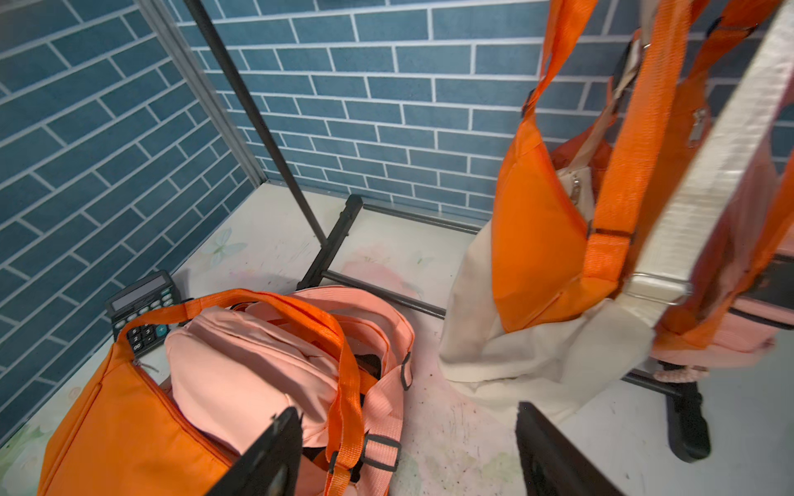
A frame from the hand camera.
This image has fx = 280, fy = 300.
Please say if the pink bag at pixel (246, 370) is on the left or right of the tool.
To bring the tool in line with the pink bag at pixel (246, 370), nudge it left.

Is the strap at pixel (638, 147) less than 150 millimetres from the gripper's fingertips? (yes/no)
no

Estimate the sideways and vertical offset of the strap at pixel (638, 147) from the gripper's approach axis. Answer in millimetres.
The in-plane displacement from the gripper axis to the strap at pixel (638, 147) amounts to 152 millimetres right and 67 millimetres up.

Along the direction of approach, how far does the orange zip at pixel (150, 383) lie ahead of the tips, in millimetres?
Only counting the approach direction, the orange zip at pixel (150, 383) is forward of the fingertip plane by 165 millimetres.

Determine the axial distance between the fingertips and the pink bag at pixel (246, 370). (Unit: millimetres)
The axial distance from the jaws to the pink bag at pixel (246, 370) is 157 millimetres.

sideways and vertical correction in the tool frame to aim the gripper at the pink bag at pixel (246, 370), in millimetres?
The sideways and vertical offset from the gripper's axis to the pink bag at pixel (246, 370) is 171 millimetres left and 153 millimetres down.

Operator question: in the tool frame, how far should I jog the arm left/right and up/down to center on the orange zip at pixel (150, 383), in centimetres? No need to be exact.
In the end effector's frame, pointing the fingers straight at the orange zip at pixel (150, 383) calls for a shift of 29 centimetres left and 18 centimetres down.

